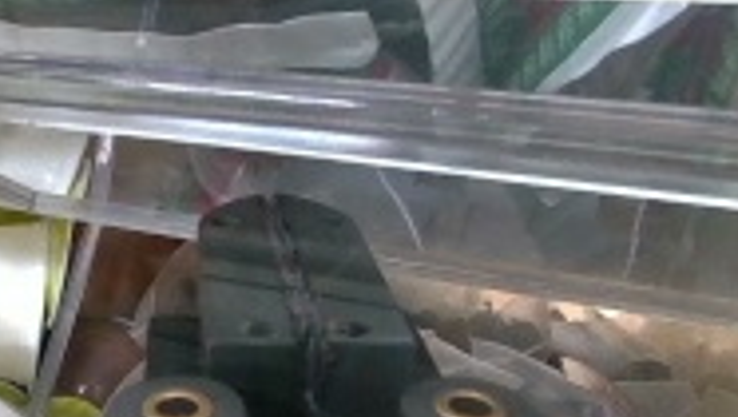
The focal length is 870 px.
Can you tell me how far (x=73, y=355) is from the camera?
211mm

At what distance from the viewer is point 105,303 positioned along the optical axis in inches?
8.46

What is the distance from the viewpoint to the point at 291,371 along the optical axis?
0.083 metres

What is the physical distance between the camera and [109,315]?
0.706 feet

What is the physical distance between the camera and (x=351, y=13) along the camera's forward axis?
0.071 m

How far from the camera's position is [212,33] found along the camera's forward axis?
7.5 centimetres

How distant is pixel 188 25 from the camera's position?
0.241ft
